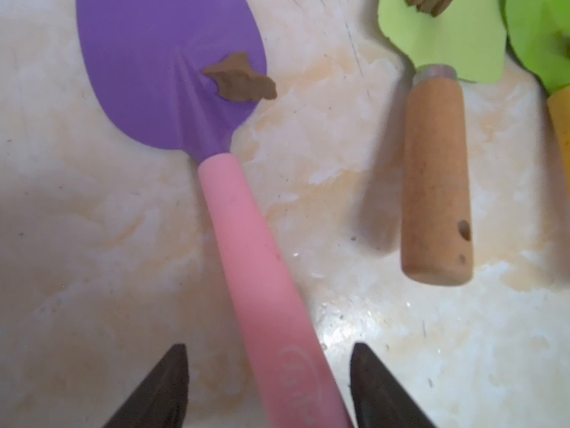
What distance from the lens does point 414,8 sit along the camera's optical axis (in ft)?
0.454

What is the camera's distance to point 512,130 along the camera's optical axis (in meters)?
0.152

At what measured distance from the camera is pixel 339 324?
0.417ft

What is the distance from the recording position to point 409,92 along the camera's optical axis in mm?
132

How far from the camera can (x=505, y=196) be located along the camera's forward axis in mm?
149

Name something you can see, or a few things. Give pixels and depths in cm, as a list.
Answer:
- soil [238,82]: 11.4 cm
- trowel [223,178]: 10.5 cm

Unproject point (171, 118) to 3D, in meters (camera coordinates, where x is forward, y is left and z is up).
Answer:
(0.114, 0.048, 0.038)

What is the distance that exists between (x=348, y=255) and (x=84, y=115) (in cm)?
12.7

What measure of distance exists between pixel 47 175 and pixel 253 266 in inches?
3.61

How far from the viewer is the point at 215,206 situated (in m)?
0.104

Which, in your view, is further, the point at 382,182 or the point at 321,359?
the point at 382,182

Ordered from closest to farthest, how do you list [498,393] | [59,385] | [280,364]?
[280,364] < [59,385] < [498,393]

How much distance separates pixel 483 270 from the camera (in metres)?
0.143

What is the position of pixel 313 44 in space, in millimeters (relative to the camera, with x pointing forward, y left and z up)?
(133, -14, 77)

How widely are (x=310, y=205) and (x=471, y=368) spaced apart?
103 mm

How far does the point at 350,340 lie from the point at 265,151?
8.6 cm

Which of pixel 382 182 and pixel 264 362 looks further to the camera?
pixel 382 182

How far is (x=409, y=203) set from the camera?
0.113 meters
